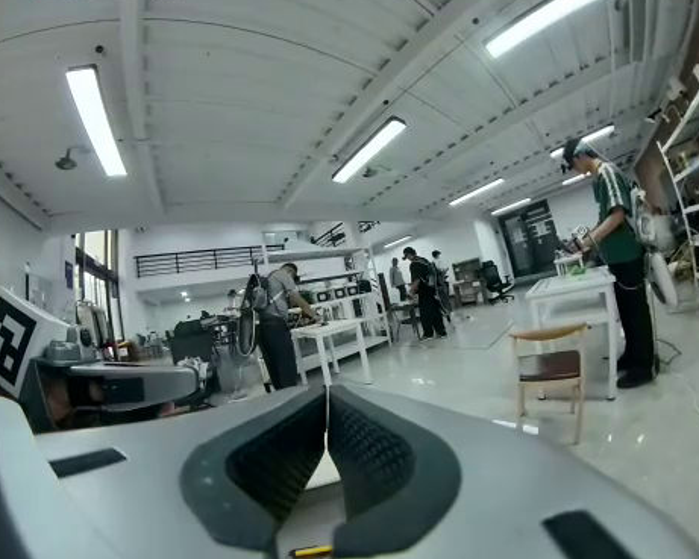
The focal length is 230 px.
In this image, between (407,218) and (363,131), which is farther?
(407,218)

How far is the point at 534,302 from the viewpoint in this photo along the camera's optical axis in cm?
136.6

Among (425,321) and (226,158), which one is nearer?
(226,158)

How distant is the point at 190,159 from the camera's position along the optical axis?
2.129 metres

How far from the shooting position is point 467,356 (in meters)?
2.634

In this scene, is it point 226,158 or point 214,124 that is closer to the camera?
point 214,124

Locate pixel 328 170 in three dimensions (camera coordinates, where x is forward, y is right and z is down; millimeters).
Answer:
(3178, -294, -1619)

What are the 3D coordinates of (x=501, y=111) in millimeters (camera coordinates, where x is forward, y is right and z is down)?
(2358, 2064, -2199)

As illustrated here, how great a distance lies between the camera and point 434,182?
13.685 ft

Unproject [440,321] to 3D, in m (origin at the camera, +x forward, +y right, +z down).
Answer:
(3.908, 1.606, 0.744)

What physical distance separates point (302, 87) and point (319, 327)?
95.99 inches

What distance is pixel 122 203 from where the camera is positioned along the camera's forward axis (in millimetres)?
2290

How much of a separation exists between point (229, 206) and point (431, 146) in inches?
130.31

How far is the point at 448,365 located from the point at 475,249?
2.935m

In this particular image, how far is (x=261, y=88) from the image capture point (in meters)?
1.567

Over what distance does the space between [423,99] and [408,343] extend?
3581 millimetres

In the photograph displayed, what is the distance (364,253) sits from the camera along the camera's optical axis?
4.246m

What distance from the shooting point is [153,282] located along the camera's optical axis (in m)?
4.862

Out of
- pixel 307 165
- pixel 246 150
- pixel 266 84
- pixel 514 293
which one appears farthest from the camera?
pixel 514 293

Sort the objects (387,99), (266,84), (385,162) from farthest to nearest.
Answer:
1. (385,162)
2. (387,99)
3. (266,84)

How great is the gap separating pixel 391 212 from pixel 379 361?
10.399ft

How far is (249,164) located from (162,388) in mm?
3151

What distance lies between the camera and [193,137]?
1.827 m
